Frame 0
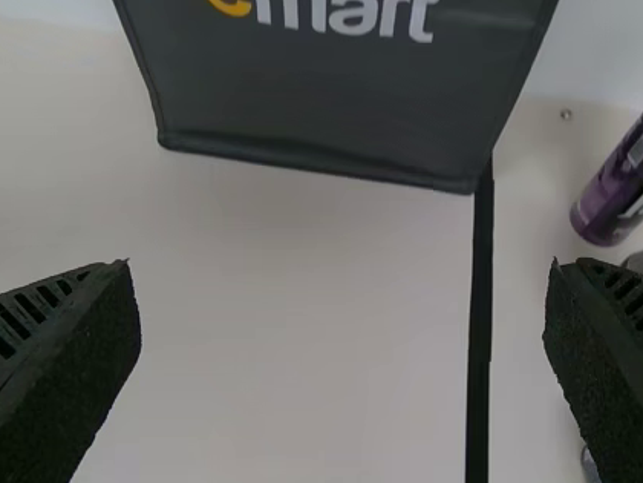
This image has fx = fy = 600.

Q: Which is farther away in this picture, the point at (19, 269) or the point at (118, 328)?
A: the point at (19, 269)
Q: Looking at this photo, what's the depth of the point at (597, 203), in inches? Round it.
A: around 19 inches
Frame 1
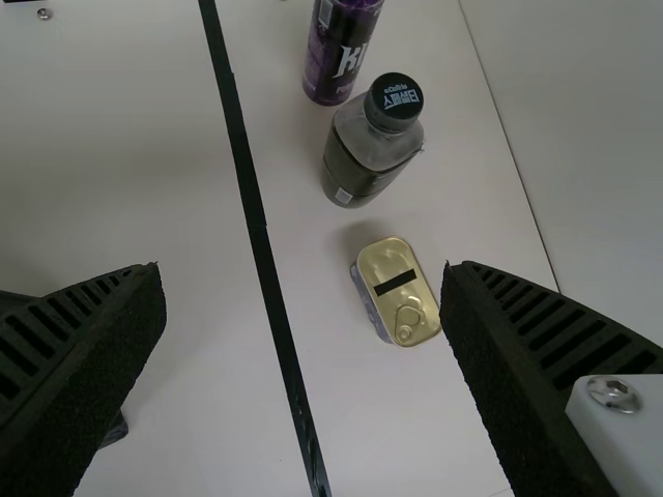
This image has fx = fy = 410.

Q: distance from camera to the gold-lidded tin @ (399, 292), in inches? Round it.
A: around 15 inches
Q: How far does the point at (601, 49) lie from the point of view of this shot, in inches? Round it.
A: around 14 inches
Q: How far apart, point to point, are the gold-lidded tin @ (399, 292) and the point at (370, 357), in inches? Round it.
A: around 3 inches
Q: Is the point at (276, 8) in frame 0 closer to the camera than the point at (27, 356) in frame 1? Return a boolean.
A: false
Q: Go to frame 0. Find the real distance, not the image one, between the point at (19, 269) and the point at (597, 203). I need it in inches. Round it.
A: around 19 inches
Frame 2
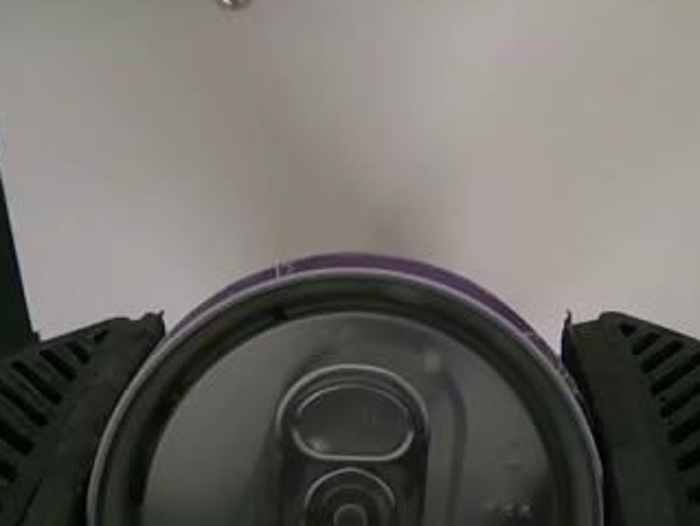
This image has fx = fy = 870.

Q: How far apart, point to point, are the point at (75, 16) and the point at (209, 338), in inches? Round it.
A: around 8 inches
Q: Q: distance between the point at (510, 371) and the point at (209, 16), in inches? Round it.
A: around 8 inches
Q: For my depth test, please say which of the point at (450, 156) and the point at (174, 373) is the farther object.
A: the point at (450, 156)
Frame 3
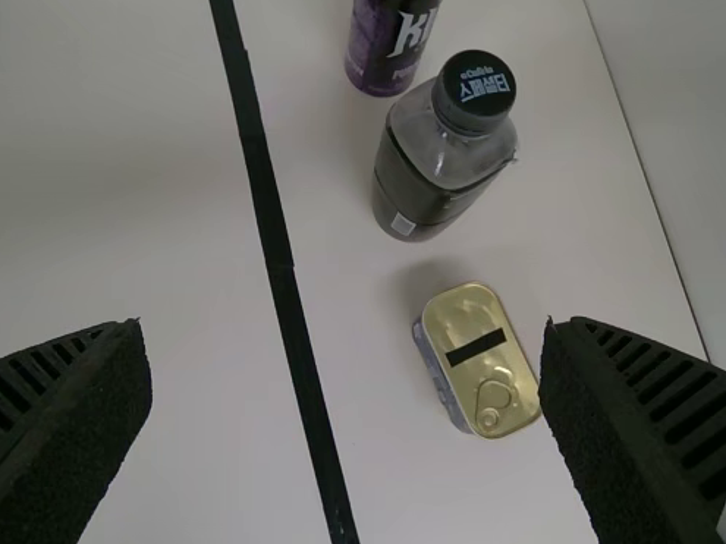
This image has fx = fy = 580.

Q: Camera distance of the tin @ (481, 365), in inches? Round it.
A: around 15 inches
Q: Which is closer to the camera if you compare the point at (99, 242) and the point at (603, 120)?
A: the point at (99, 242)
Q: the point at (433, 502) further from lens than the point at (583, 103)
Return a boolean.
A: false
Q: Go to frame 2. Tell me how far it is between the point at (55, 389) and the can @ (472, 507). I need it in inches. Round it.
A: around 2 inches
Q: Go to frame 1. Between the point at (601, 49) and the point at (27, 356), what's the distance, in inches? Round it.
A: around 18 inches
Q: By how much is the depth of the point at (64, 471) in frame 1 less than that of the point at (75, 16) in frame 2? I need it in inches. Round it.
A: 8 inches
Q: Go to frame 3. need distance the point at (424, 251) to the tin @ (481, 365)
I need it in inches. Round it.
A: around 4 inches
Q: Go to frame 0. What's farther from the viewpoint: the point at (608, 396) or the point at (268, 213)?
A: the point at (268, 213)
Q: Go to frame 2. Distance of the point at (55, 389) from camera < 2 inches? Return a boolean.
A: false
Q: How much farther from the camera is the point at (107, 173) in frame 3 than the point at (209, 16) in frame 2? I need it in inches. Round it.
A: 6 inches
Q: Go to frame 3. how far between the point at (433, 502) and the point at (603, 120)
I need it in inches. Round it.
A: around 13 inches
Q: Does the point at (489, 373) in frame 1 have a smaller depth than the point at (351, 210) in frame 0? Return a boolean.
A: true
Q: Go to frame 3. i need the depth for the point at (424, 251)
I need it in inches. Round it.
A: around 17 inches
